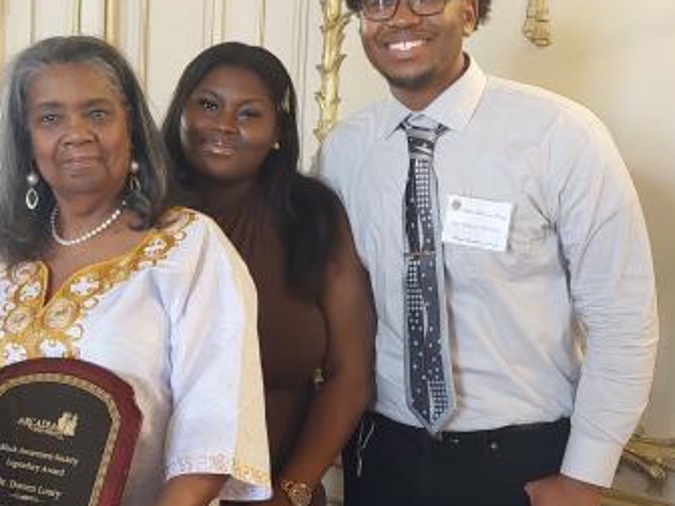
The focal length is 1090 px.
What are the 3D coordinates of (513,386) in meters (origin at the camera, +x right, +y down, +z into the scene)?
(0.31, 0.24, 2.03)

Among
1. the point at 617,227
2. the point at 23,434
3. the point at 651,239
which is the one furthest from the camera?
the point at 651,239

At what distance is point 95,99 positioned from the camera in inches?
63.6

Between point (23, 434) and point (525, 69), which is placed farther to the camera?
point (525, 69)

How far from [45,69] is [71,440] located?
0.57m

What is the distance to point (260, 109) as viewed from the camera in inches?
80.0

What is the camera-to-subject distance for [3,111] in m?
1.69

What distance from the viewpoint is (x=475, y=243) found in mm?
2001

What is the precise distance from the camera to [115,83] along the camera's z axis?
5.43 ft

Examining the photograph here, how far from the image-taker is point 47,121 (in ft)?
5.32

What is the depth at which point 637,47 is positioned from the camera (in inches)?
99.6

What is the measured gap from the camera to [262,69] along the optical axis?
2.04 m

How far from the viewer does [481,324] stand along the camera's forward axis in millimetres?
2040

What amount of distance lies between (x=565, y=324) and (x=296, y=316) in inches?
19.0

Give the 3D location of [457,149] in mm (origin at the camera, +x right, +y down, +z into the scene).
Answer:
(209, -187, 2041)

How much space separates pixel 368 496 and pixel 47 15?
2367 mm

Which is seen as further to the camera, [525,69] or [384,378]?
[525,69]

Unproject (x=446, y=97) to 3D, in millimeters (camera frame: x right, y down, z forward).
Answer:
(192, -282, 2046)

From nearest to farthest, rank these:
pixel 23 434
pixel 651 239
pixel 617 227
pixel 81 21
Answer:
pixel 23 434 < pixel 617 227 < pixel 651 239 < pixel 81 21

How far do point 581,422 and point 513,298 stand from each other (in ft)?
0.80

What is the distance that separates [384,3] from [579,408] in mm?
788

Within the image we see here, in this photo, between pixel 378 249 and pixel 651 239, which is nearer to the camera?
pixel 378 249

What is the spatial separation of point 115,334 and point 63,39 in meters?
0.48
